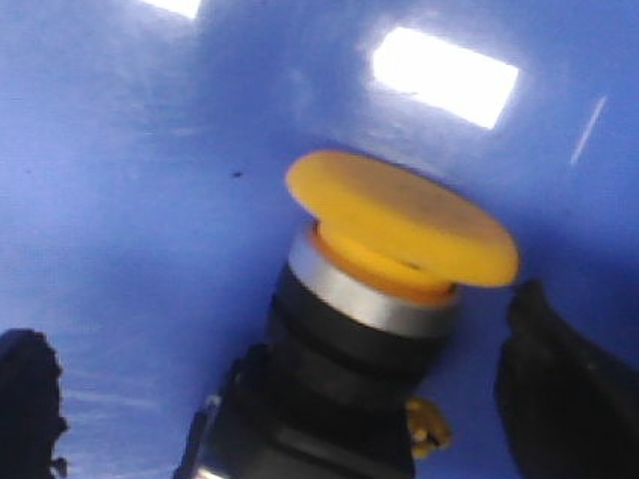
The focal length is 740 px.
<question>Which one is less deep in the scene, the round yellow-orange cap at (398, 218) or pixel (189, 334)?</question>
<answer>the round yellow-orange cap at (398, 218)</answer>
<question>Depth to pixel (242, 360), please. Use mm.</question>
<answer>137 mm</answer>
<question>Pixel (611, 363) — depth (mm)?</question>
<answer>100 mm</answer>
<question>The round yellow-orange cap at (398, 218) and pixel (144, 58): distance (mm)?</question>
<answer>53 mm</answer>
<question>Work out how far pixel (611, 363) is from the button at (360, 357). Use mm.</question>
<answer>36 mm</answer>
